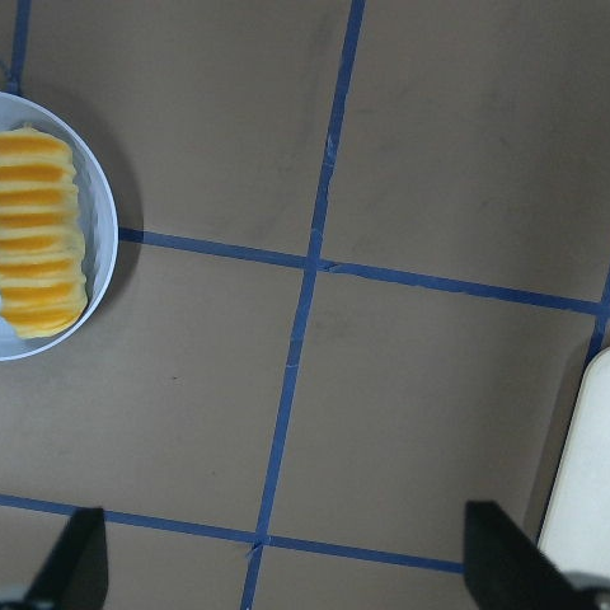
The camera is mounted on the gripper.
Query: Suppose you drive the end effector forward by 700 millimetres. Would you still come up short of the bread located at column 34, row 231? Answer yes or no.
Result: no
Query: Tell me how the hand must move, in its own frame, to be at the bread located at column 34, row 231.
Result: left by 158 millimetres, then up by 86 millimetres, then forward by 269 millimetres
